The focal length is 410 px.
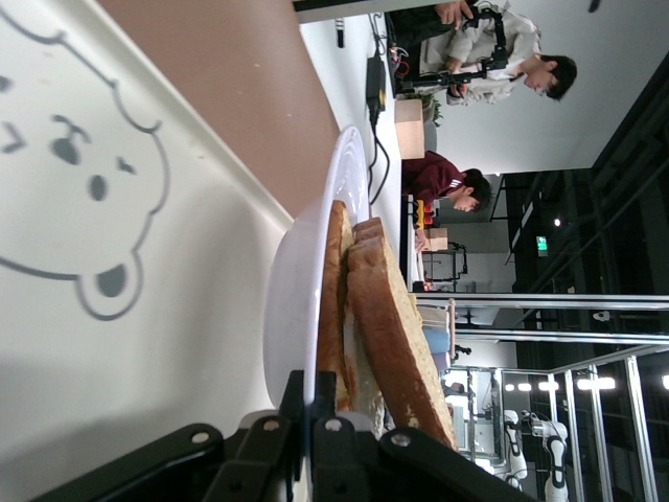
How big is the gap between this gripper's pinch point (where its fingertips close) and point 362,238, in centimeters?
9.3

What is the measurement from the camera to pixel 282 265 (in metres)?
0.177

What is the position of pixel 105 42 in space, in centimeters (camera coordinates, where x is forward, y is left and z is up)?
(16.5, 9.6, 8.8)

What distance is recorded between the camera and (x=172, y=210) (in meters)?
0.212

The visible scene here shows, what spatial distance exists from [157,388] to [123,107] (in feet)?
0.436

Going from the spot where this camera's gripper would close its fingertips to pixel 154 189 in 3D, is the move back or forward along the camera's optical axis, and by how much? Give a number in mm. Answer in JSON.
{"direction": "forward", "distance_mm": 35}

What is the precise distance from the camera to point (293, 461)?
0.129 meters

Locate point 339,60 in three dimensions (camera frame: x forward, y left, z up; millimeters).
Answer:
(623, -2, 302)

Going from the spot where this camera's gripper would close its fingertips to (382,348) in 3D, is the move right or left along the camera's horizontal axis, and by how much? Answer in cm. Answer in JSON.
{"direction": "right", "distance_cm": 2.8}

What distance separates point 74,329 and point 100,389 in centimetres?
2.9

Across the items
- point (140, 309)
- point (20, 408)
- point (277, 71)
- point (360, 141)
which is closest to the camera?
point (20, 408)

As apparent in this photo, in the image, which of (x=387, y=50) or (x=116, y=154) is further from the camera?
(x=387, y=50)

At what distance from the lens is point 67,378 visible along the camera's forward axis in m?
0.150

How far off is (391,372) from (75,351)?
0.122 meters

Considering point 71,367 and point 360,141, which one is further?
point 360,141

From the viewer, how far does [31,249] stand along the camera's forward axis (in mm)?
138

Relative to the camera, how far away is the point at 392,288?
0.543ft

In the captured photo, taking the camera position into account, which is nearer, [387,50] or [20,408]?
[20,408]

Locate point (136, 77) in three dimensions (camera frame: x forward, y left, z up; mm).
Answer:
(184, 92, 81)

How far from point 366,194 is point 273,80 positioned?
14.5 centimetres

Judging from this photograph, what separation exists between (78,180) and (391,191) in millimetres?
1170

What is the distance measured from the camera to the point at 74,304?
0.505ft

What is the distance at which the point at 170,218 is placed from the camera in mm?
211

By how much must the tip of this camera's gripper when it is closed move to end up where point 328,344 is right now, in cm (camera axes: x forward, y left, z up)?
(0.3, -0.7, 2.6)

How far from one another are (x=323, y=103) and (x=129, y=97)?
13.84 inches

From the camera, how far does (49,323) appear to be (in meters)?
0.144

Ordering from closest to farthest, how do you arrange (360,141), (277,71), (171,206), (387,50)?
(171,206)
(360,141)
(277,71)
(387,50)
